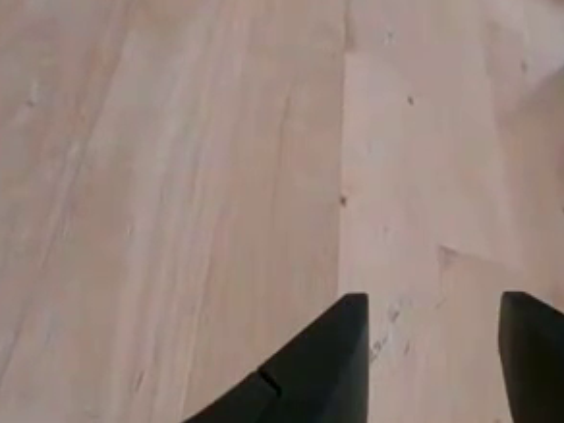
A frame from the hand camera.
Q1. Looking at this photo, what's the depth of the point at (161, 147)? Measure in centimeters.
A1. Roughly 22.7 cm

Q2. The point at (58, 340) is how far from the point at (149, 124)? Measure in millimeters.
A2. Roughly 85 mm

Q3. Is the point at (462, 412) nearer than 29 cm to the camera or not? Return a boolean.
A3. True

